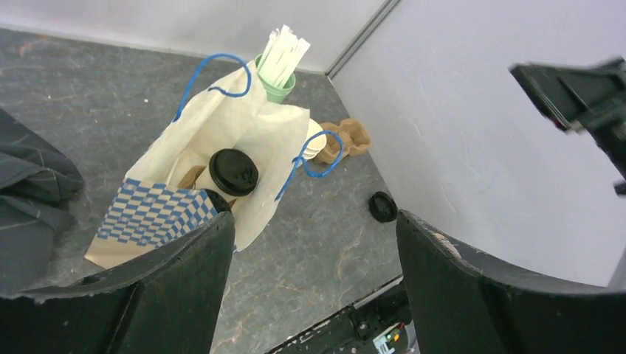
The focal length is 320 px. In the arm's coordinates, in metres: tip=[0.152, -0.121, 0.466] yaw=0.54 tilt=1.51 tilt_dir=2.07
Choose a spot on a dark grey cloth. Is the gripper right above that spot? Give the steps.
Dark grey cloth: at (40, 176)
Spot straight below the gripper: (141, 345)
Offset right in the image ≈ -0.184 m
Offset up in the image ≈ 0.163 m
Image right, in the arm's axes = (cos(yaw), sin(yaw)) = (cos(0.54), sin(0.54)) = (0.858, 0.514)
Image up, in the arm's axes = (-sin(yaw), cos(yaw)) = (-0.514, 0.858)
Move = offset right × image right + offset up × image up = -0.184 × (0.858, 0.514) + 0.163 × (-0.514, 0.858) = (-0.242, 0.045) m
Target = tip + move = (0.152, -0.121) + (-0.242, 0.045) = (-0.090, -0.076) m
Length of the move = √((-0.242)² + 0.045²) = 0.246 m
Lined up (within 0.02 m)? 0.246 ≥ 0.02, so no
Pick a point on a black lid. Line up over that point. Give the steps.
Black lid: at (233, 169)
Spot straight below the gripper: (141, 345)
Offset right in the image ≈ 0.049 m
Offset up in the image ≈ 0.251 m
Image right, in the arm's axes = (cos(yaw), sin(yaw)) = (cos(0.54), sin(0.54)) = (0.858, 0.514)
Image up, in the arm's axes = (-sin(yaw), cos(yaw)) = (-0.514, 0.858)
Move = offset right × image right + offset up × image up = 0.049 × (0.858, 0.514) + 0.251 × (-0.514, 0.858) = (-0.087, 0.241) m
Target = tip + move = (0.152, -0.121) + (-0.087, 0.241) = (0.065, 0.120) m
Length of the move = √((-0.087)² + 0.241²) = 0.256 m
Lined up before moving (within 0.02 m)? 0.256 ≥ 0.02, so no
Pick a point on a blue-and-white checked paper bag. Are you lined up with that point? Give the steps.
Blue-and-white checked paper bag: at (226, 119)
Spot straight below the gripper: (141, 345)
Offset right in the image ≈ 0.012 m
Offset up in the image ≈ 0.318 m
Image right, in the arm's axes = (cos(yaw), sin(yaw)) = (cos(0.54), sin(0.54)) = (0.858, 0.514)
Image up, in the arm's axes = (-sin(yaw), cos(yaw)) = (-0.514, 0.858)
Move = offset right × image right + offset up × image up = 0.012 × (0.858, 0.514) + 0.318 × (-0.514, 0.858) = (-0.153, 0.279) m
Target = tip + move = (0.152, -0.121) + (-0.153, 0.279) = (-0.001, 0.158) m
Length of the move = √((-0.153)² + 0.279²) = 0.318 m
Lined up (within 0.02 m)? 0.318 ≥ 0.02, so no
